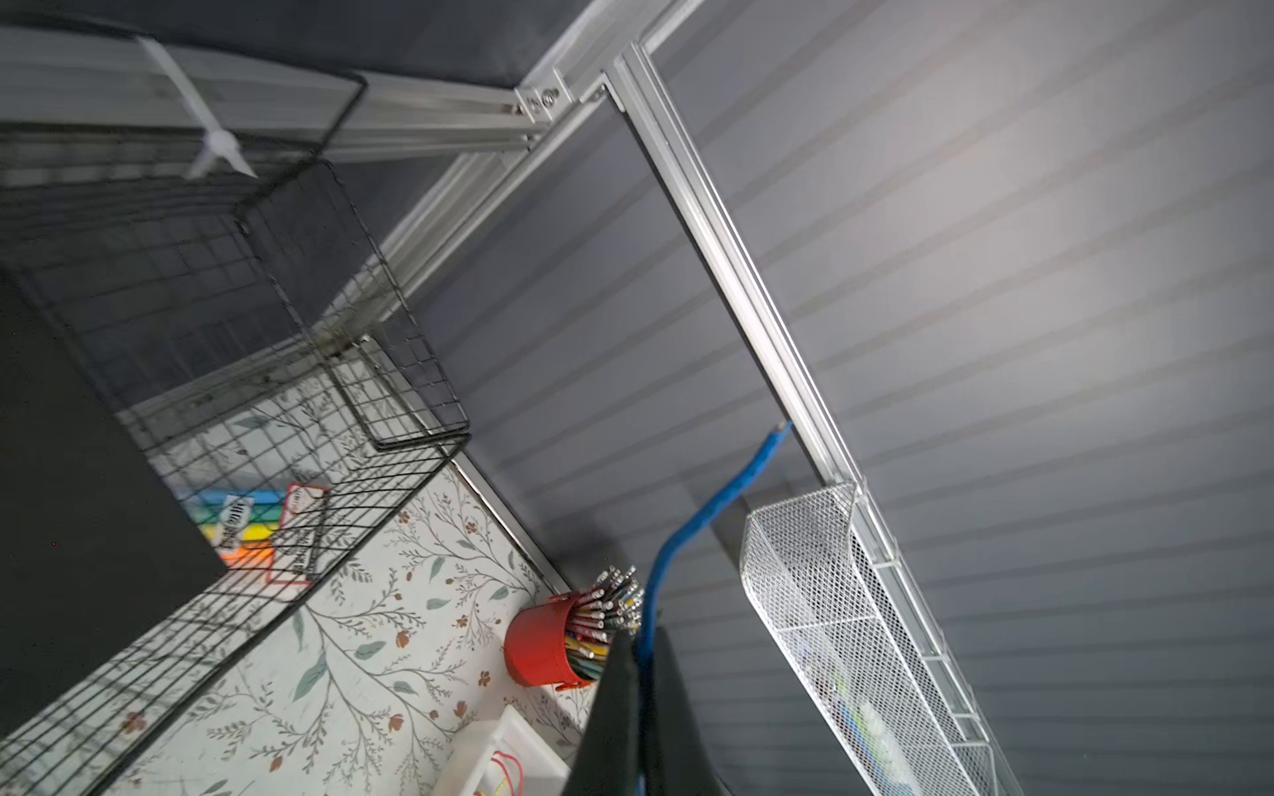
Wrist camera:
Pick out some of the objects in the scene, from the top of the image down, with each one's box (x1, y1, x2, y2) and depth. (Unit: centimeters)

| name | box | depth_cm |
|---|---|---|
| white zip tie | [137, 36, 257, 180] | 17.3 |
| white mesh basket | [741, 485, 1008, 796] | 42.2 |
| red cup | [504, 593, 592, 691] | 55.4 |

